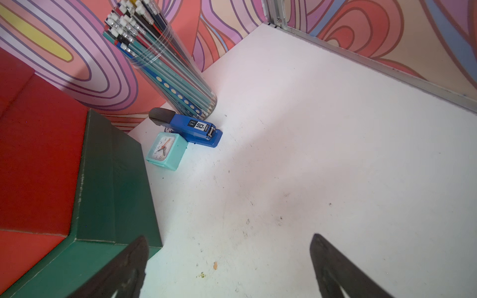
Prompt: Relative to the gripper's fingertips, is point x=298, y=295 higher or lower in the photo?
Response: lower

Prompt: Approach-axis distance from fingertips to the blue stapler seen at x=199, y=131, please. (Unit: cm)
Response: approx. 19.9 cm

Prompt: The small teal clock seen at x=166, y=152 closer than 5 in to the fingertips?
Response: no

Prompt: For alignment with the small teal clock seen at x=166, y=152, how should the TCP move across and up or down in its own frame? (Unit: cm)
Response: 11.9 cm left, 5.2 cm down

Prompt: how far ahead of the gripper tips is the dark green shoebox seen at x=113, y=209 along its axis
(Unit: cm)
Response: approx. 9.6 cm

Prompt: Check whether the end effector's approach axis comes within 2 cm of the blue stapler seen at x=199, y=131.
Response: no

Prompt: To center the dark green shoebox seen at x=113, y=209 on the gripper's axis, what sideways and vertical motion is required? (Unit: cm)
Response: 15.2 cm left, 7.2 cm down

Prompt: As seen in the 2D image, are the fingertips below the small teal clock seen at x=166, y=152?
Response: yes

